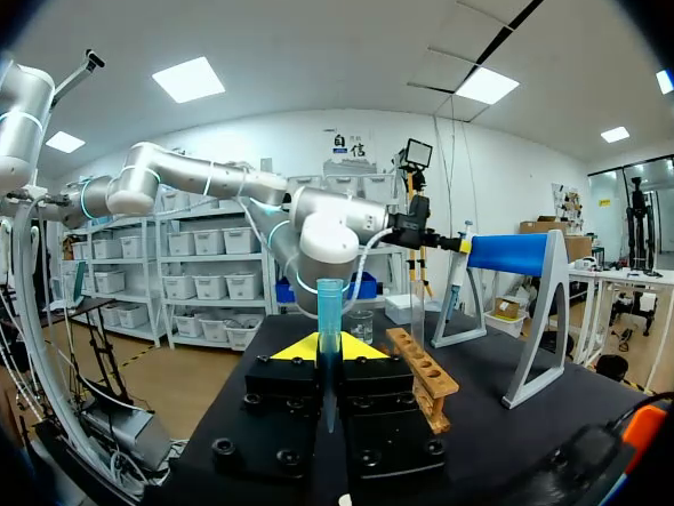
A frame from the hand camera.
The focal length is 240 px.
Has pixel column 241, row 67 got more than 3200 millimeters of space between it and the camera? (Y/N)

N.

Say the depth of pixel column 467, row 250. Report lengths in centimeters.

Roughly 45.8 centimeters.

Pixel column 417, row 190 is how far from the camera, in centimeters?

Roughly 212.7 centimeters.

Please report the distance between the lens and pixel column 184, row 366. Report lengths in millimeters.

Roughly 1640 millimeters.

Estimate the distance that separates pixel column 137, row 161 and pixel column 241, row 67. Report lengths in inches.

Roughly 74.4 inches.

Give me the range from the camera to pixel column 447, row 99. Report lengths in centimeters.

Roughly 220.3 centimeters.

